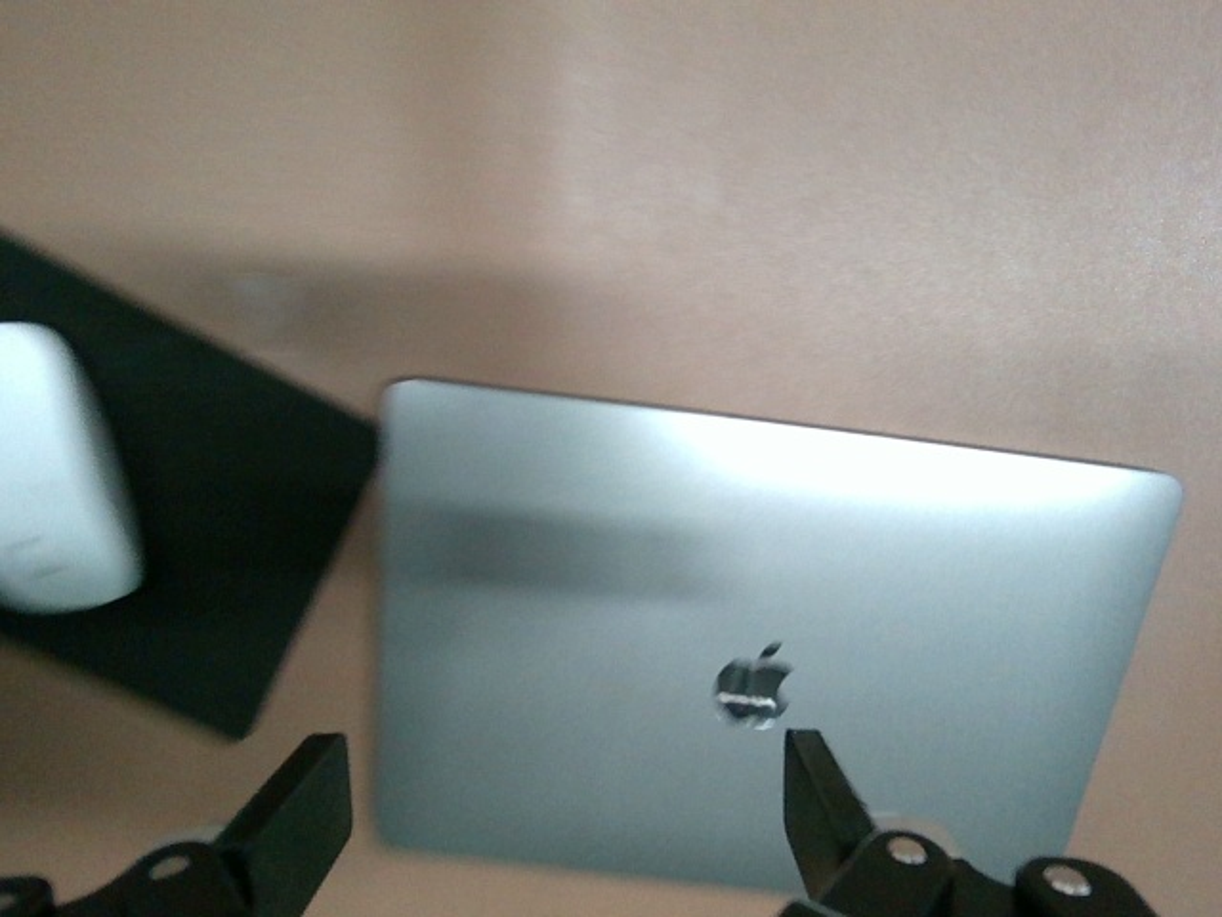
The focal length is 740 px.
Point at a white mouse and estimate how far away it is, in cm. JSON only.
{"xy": [58, 478], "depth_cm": 27.0}
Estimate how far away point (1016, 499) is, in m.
0.282
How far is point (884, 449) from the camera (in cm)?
27.8
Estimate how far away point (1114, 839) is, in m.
0.328
